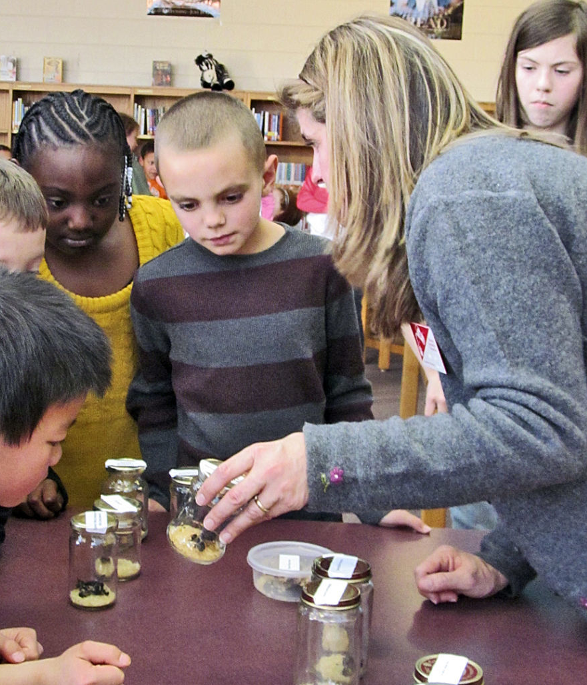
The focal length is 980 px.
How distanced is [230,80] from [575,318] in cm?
711

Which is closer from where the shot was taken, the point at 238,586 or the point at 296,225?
the point at 238,586

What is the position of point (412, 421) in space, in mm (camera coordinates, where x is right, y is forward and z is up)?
(124, 1034, -83)

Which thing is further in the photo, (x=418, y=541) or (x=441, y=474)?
(x=418, y=541)

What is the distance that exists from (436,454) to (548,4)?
6.52ft

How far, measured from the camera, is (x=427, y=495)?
3.33 ft

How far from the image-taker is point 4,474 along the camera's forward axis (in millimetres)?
1050

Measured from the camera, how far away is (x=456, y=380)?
1.14 metres

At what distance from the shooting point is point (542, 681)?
42.1 inches

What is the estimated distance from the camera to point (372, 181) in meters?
1.18

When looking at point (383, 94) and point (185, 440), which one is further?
point (185, 440)

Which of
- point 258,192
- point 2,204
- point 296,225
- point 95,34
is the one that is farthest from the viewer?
point 95,34

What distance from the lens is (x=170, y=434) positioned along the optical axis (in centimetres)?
185

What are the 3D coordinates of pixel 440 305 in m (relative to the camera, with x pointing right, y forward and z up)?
(0.15, 1.02, 0.04)

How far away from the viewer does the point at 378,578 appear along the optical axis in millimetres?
1331

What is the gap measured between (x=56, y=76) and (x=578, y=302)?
747cm

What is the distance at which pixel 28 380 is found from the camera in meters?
1.05

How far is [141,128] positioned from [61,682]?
716cm

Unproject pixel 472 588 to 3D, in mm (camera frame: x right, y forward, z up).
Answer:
(226, 1261, -312)

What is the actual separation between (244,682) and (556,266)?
0.53m

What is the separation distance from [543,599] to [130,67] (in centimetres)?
732

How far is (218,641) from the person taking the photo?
1112 mm

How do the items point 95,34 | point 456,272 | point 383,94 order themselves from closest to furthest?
point 456,272
point 383,94
point 95,34
